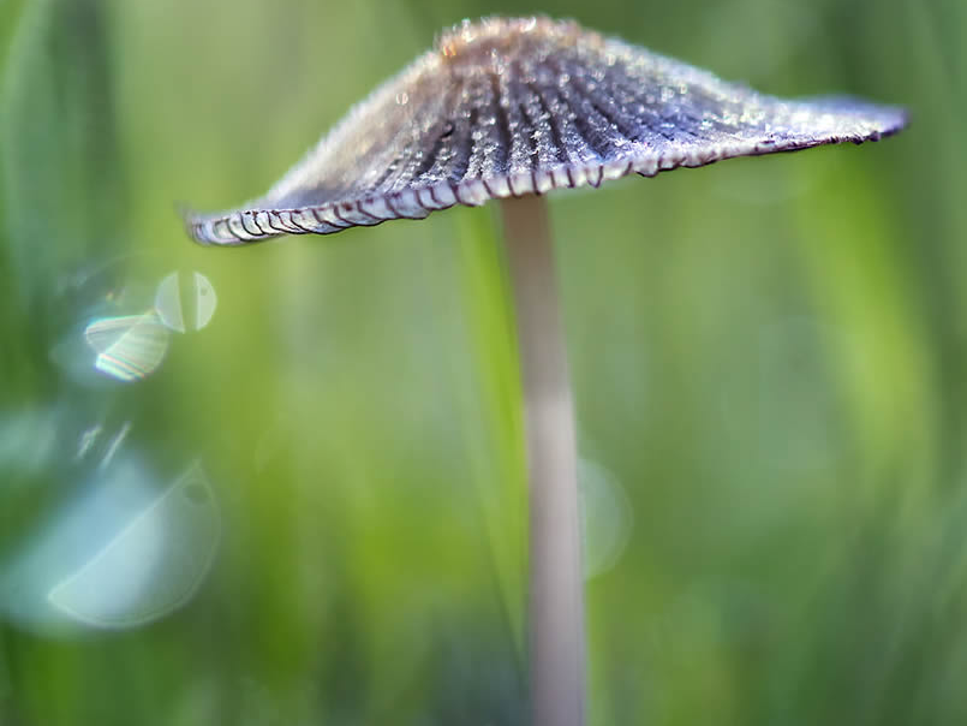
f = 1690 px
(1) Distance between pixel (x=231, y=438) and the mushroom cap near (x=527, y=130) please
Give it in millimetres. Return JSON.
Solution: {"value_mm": 27}
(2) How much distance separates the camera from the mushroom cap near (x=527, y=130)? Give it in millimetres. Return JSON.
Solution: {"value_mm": 57}
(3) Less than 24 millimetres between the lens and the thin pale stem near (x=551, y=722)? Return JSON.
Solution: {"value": false}
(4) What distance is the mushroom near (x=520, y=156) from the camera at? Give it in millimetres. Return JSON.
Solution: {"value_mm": 55}
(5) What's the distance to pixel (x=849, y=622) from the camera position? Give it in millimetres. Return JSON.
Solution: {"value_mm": 74}
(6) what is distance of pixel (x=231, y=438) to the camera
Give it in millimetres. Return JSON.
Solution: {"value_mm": 78}
